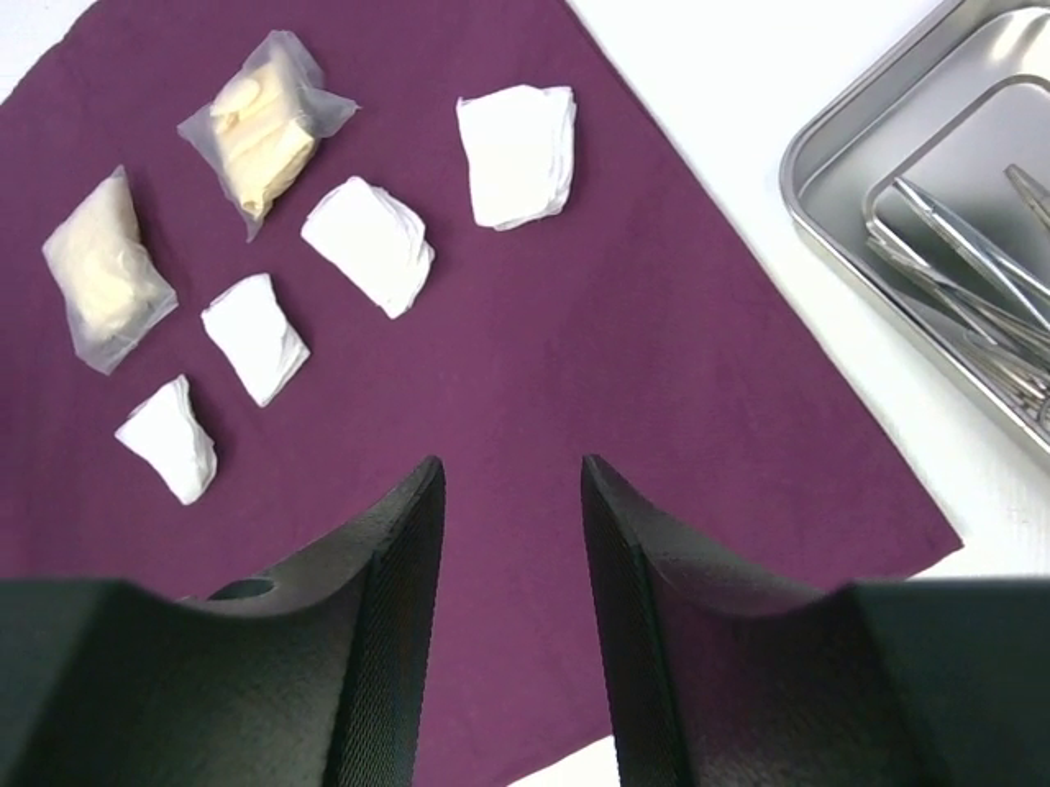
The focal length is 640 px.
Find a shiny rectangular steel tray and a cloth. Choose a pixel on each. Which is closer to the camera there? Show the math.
Shiny rectangular steel tray: pixel (954, 107), depth ≈ 29.0 cm
Cloth: pixel (358, 228), depth ≈ 36.4 cm
Depths: 29.0 < 36.4
Answer: shiny rectangular steel tray
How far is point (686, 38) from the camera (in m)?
0.33
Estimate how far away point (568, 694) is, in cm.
32.1
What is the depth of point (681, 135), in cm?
32.9
